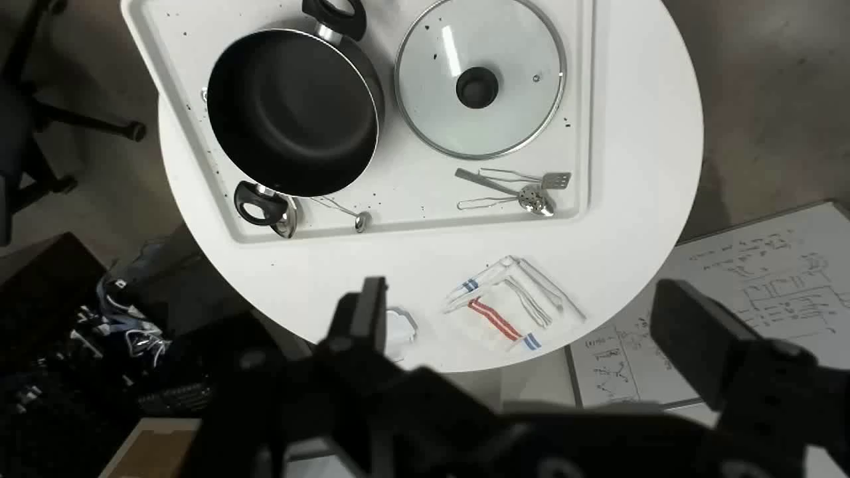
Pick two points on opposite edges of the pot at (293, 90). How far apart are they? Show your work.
True span ≈ 24.3 cm
Opposite edges: (279, 28), (315, 195)
Apparent span = √((315 - 279)² + (195 - 28)²) = 171 px
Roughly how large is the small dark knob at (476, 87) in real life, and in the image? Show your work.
True span ≈ 5.7 cm
Opposite edges: (456, 87), (498, 87)
Apparent span = 498 - 456 = 42 px
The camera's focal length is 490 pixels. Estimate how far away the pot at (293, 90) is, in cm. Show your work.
Distance from the camera = focal length × true span / apparent span = 490 × 24.3 / 171 = 69.6 cm
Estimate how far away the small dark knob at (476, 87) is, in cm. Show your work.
Distance from the camera = focal length × true span / apparent span = 490 × 5.7 / 42 = 66.5 cm
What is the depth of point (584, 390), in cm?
132.3
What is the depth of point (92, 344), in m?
1.647
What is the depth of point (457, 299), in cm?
97.0
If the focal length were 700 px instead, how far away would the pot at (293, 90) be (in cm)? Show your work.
Distance from the camera = focal length × true span / apparent span = 700 × 24.3 / 171 = 99.5 cm
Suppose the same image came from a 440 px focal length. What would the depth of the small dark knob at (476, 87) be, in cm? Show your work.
Distance from the camera = focal length × true span / apparent span = 440 × 5.7 / 42 = 59.7 cm
